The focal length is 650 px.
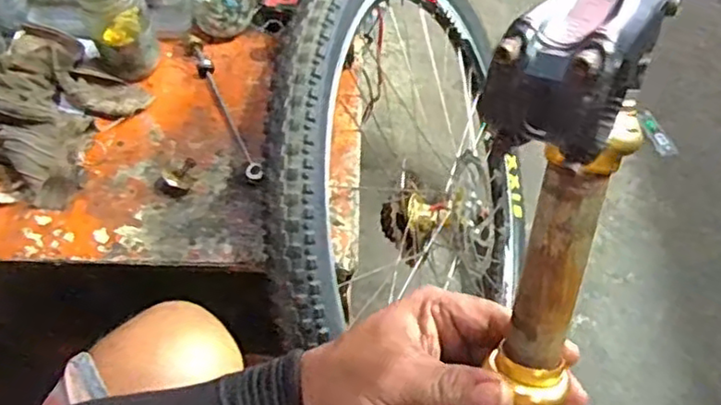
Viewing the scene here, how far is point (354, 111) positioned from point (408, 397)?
0.38 m

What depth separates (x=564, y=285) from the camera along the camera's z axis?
30.5 centimetres

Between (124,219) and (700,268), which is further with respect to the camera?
(700,268)

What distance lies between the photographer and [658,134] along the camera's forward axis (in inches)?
46.83

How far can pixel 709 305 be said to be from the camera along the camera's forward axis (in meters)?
1.04

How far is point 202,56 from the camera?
0.68 m

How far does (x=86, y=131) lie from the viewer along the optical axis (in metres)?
0.63

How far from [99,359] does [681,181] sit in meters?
1.04

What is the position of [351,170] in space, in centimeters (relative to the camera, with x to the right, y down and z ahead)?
(-0.9, -3.2, 64.0)

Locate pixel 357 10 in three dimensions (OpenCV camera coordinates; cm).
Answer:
(-0.3, -18.6, 63.1)

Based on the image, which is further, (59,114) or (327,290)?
(59,114)

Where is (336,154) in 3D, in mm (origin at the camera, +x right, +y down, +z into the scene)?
(-24, -47, 644)

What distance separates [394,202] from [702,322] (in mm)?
594

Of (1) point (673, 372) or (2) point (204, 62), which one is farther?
(1) point (673, 372)

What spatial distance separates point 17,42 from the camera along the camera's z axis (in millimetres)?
684

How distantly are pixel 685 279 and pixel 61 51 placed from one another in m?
0.97

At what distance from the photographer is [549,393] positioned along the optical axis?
328 millimetres

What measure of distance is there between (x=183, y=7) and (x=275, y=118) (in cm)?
24.5

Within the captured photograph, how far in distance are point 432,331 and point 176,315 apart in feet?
0.74

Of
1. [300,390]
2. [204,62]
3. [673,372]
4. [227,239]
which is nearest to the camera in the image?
[300,390]

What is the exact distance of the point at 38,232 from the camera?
0.59 m

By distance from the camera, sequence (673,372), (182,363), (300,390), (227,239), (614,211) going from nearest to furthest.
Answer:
1. (300,390)
2. (182,363)
3. (227,239)
4. (673,372)
5. (614,211)

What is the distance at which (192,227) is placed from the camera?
596 mm
